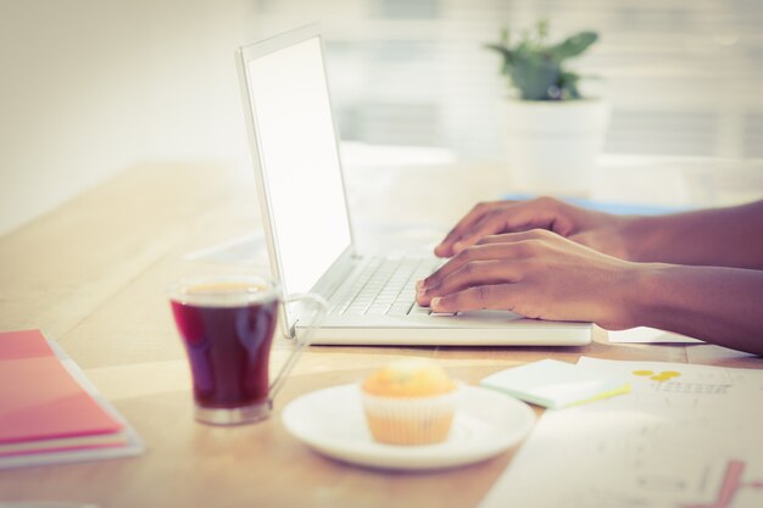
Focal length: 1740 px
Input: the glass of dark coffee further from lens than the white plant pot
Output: no
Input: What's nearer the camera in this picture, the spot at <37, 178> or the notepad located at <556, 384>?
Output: the notepad located at <556, 384>
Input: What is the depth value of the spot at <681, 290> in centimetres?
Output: 134 cm
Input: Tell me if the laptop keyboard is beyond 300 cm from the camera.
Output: no
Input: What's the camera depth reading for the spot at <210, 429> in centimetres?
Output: 116 cm
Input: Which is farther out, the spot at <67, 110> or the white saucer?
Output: the spot at <67, 110>
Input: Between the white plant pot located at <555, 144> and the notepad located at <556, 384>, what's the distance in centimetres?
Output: 83 cm
